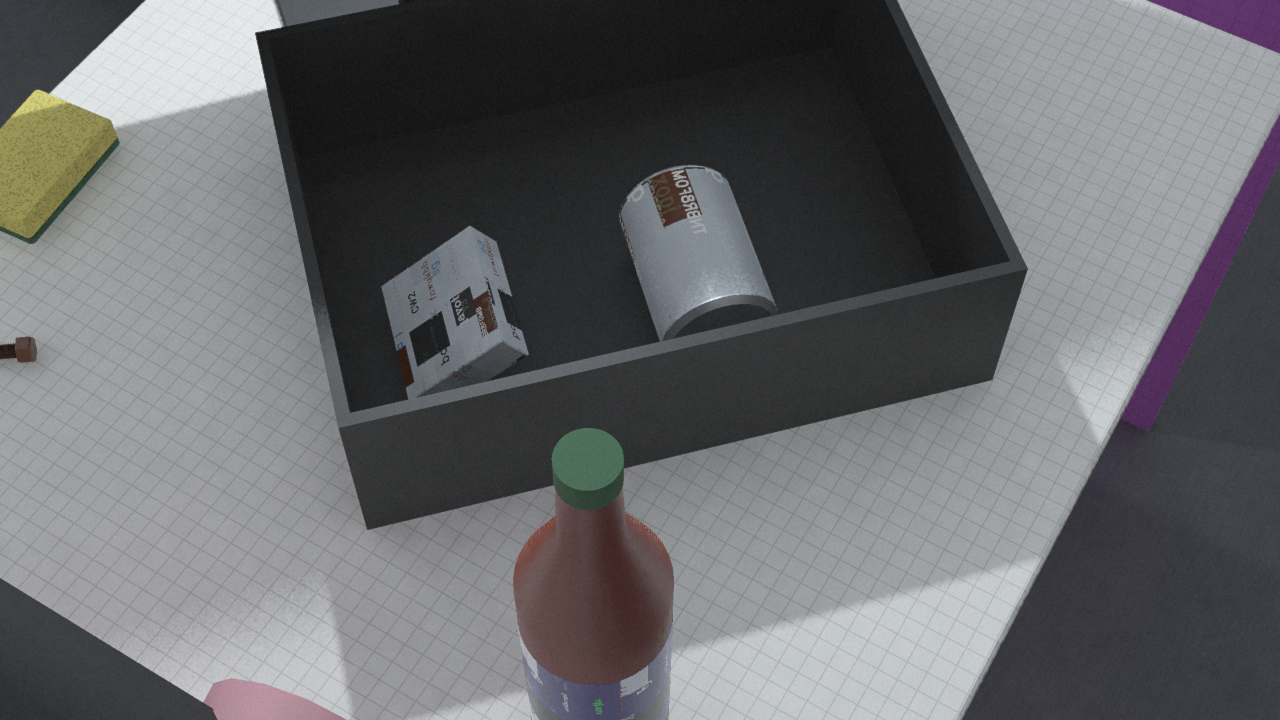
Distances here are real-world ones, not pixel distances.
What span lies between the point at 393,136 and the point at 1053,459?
49.3 centimetres

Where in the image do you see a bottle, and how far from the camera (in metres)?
(594, 596), 0.786 metres

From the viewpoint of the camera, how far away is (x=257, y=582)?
3.377 feet

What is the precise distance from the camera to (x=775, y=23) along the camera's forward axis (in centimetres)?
121.8

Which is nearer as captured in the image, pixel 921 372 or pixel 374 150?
pixel 921 372

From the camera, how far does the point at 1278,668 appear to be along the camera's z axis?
1.835 m

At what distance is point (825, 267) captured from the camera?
115.0 cm

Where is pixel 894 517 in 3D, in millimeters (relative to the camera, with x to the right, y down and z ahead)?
(153, 95, 1053)

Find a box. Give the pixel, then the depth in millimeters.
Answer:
(454, 316), 1069 millimeters

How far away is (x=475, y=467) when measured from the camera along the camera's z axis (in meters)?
1.021

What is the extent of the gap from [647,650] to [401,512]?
0.264 metres

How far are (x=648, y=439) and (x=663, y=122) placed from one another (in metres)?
0.271

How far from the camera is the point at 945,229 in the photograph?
3.625ft

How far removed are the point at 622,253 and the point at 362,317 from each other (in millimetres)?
175

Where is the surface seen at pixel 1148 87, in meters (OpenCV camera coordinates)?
(0.359, -0.193, 1.238)

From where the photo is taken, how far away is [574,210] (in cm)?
117.5

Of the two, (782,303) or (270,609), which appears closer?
(270,609)

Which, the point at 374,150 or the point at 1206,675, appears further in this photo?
the point at 1206,675

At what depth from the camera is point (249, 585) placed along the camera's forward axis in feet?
3.374
